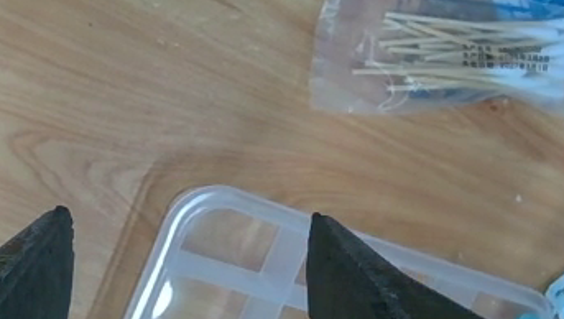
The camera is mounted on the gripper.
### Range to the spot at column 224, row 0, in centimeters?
~27.8cm

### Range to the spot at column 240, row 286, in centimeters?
~31.3cm

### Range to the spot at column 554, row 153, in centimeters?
~36.4cm

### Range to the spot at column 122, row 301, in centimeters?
~29.7cm

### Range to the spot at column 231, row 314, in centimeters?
~31.6cm

